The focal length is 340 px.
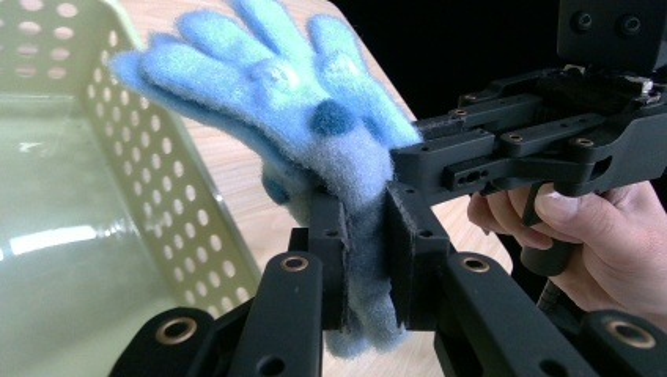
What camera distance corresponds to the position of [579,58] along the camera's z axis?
166 millimetres

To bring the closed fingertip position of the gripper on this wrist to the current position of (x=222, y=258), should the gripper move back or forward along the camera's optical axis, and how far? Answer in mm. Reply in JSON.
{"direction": "forward", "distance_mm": 62}

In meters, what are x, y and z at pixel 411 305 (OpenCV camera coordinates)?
(0.016, 0.024, 0.069)

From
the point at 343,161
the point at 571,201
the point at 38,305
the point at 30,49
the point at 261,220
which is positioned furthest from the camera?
the point at 261,220

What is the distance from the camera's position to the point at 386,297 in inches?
3.36

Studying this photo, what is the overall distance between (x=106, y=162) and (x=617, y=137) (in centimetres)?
27.8

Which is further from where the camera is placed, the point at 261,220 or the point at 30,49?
the point at 261,220

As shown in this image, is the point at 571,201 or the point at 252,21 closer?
the point at 252,21

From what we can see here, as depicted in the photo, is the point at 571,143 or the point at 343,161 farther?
the point at 571,143

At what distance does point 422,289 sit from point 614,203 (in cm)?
15.8

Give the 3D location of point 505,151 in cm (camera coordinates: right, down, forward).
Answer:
(6.5, -1.4, 12.8)

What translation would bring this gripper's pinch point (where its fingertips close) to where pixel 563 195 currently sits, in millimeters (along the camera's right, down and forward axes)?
(81, -5, 21)

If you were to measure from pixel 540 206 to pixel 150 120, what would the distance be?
0.670 ft

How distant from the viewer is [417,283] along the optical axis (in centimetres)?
6.7

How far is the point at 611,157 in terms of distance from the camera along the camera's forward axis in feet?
0.42

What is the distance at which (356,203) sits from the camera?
86 mm

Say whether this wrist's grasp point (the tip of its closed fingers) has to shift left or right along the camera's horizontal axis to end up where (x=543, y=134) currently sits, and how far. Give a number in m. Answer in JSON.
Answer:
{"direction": "right", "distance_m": 0.070}

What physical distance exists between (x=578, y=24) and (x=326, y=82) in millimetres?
143

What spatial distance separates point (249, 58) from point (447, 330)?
3.20 inches

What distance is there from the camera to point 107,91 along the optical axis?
212 millimetres

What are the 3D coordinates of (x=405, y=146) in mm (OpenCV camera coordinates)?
(25, -14, 118)

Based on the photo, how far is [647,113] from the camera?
0.13 meters

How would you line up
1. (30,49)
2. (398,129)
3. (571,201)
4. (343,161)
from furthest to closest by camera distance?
(30,49) > (571,201) > (398,129) > (343,161)

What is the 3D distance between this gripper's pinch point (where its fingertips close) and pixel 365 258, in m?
0.03

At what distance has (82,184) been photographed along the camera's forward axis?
0.697ft

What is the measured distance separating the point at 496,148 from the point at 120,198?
8.79 inches

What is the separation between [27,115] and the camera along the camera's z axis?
21.1cm
